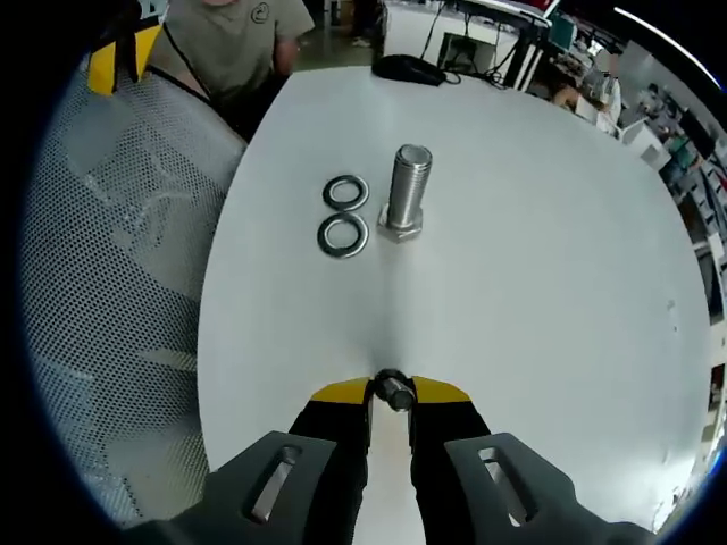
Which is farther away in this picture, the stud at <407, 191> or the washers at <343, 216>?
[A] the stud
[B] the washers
[B]

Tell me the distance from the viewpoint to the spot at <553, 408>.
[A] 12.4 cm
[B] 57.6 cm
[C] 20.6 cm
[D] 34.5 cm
[A]

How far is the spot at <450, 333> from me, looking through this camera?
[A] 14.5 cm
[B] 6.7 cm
[A]

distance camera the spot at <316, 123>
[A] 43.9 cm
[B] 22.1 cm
[B]

